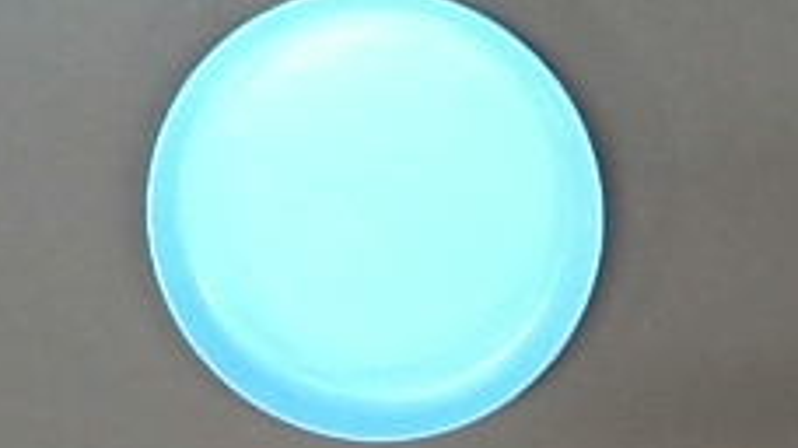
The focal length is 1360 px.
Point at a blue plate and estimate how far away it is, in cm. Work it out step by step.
Pixel: (376, 215)
Edges: (212, 49), (539, 376)
Size in the image = sqrt((539 - 212)^2 + (376 - 49)^2) = 462 px
Actual size ≈ 18.7 cm
Depth = focal length * actual size / size in the image = 1360 * 18.7 / 462 = 55.0 cm
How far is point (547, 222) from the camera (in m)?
0.560
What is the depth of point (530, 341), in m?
0.569
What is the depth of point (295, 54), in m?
0.545
